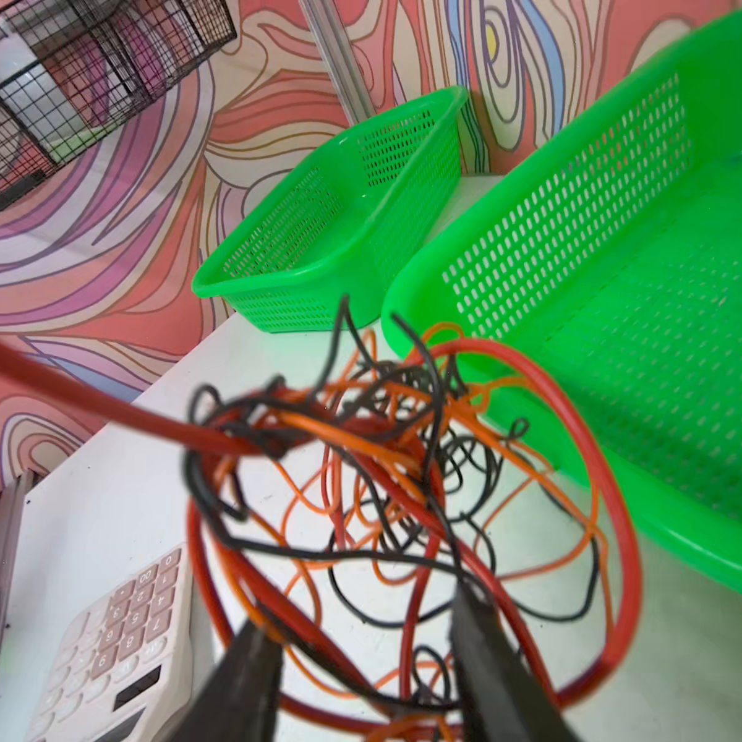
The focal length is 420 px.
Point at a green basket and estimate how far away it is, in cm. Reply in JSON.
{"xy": [340, 225], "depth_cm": 65.0}
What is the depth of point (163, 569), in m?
0.315
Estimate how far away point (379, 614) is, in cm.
23.7
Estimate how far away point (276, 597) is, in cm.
8.7
